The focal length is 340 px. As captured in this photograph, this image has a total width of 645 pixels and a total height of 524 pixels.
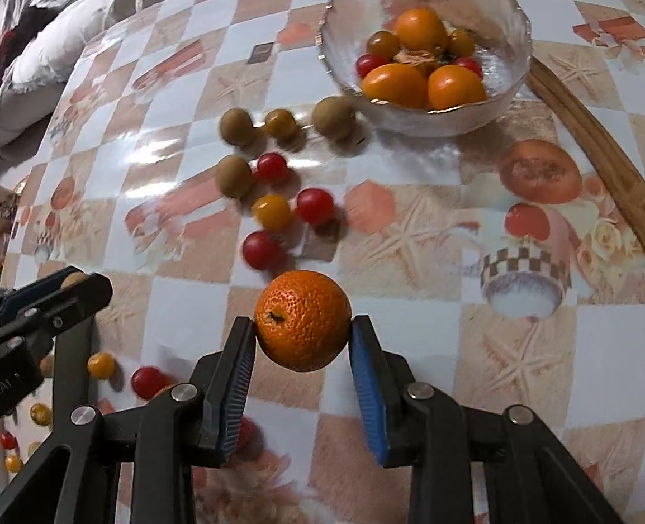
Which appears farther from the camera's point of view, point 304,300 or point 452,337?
point 452,337

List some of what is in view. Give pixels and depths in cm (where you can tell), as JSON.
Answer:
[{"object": "curved wooden strip", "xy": [644, 218]}, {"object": "mandarin", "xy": [303, 321], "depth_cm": 10.8}]

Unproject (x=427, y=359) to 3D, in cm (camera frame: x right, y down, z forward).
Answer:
(5.2, 4.8, 15.9)

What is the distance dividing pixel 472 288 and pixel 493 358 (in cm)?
3.7

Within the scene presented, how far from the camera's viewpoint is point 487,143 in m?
0.172

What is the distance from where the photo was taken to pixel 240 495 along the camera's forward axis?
166mm

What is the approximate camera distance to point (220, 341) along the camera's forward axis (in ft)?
0.635

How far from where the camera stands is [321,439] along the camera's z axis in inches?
6.43

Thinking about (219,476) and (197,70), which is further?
(197,70)

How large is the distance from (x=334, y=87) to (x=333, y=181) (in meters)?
0.073

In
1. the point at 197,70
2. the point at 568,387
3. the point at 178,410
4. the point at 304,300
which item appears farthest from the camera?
the point at 197,70

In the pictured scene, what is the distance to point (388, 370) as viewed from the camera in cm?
8.4

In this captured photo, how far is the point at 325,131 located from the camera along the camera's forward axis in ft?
0.620

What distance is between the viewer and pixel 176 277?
213 mm

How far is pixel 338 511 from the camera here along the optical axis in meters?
0.150

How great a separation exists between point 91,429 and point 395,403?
67 mm

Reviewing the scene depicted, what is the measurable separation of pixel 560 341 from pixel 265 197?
0.176 metres

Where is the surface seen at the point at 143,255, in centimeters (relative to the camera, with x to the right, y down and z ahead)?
(-13.0, -0.4, 22.8)
